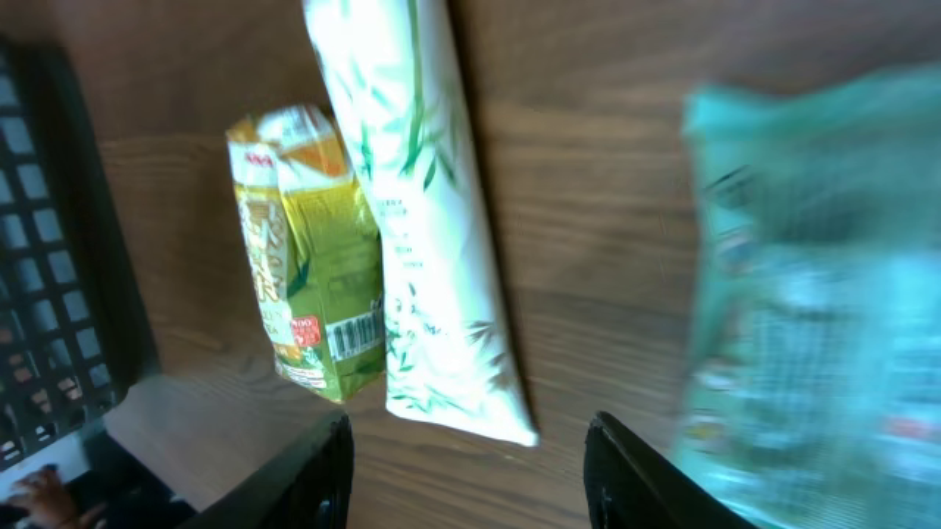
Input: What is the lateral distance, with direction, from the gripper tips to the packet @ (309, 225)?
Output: 2.8 inches to the left, more or less.
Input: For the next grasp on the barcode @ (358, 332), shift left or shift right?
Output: Confirmed: left.
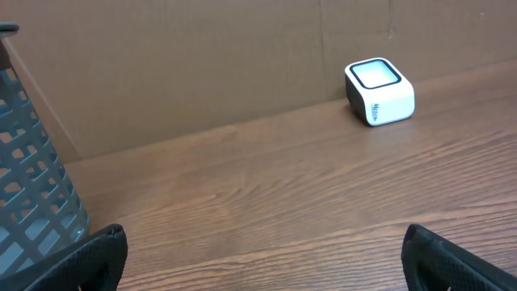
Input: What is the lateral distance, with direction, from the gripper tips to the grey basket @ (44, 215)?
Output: 8.9 inches to the left, more or less.
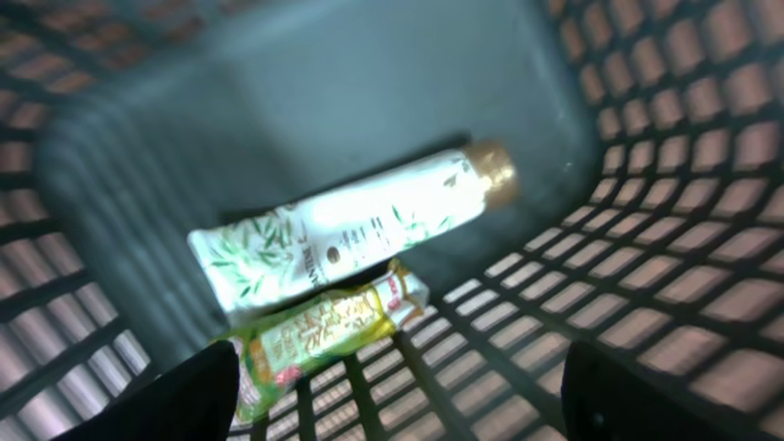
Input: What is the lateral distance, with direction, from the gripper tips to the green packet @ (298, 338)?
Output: 2.2 inches to the left, more or less.
